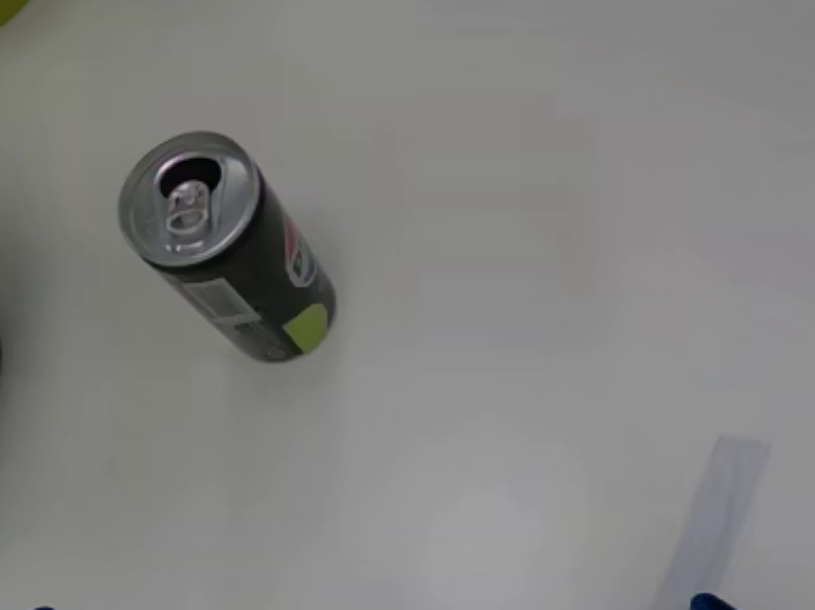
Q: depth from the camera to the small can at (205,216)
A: Close to 0.28 metres.
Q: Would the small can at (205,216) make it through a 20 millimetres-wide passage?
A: no
